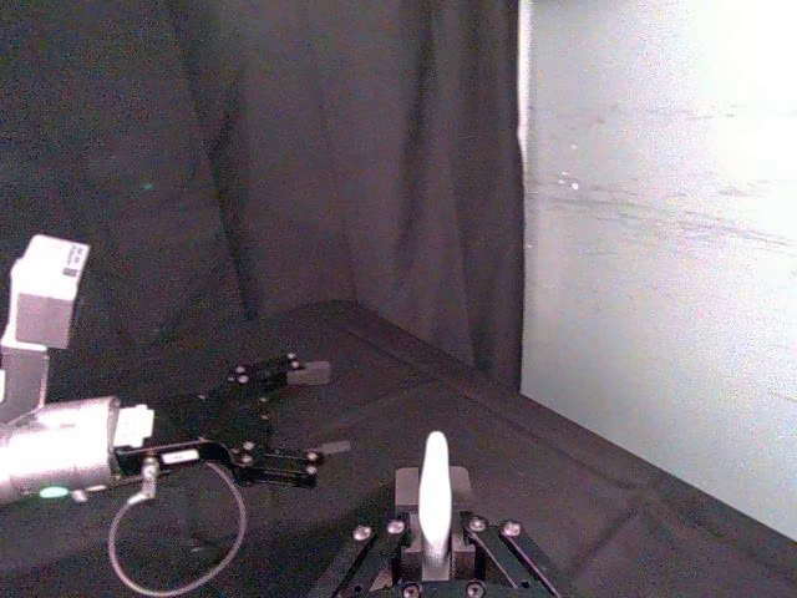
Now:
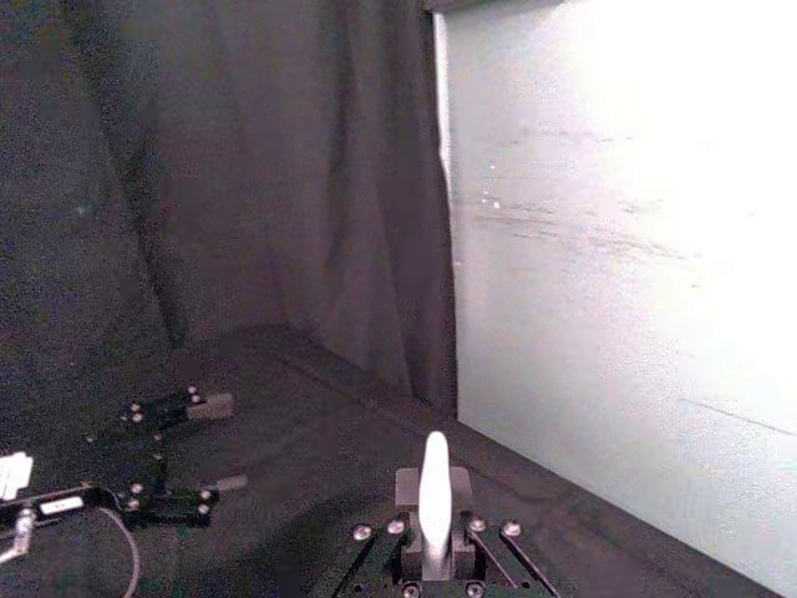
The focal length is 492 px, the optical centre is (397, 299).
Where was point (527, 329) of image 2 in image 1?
[601, 315]
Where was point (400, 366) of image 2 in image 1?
[465, 348]
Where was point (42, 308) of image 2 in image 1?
[133, 277]
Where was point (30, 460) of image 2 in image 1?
[152, 412]
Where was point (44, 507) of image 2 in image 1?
[165, 457]
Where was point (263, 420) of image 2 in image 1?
[342, 392]
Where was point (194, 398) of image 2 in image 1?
[294, 363]
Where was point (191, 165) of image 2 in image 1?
[272, 141]
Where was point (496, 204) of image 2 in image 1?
[574, 186]
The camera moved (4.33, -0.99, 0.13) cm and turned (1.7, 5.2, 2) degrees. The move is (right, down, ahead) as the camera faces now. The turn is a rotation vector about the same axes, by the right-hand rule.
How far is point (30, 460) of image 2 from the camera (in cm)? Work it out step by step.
Same point in image 1: (152, 412)
Lens distortion: small
Corrected for the turn = (152, 412) rotated by (-1.7, -5.2, -2) degrees = (96, 444)
Shift in x = 96 - 30 = 66 px
Pixels from centre = 96 - 397 = -301 px
Depth = (focal length × move right - pixels from centre × move ahead) / shift = (492 × 4.33 - (-301) × 0.13) / 66 = (2130.36 - (-39.13)) / 66 = 2169.49 / 66 = 32.9 cm
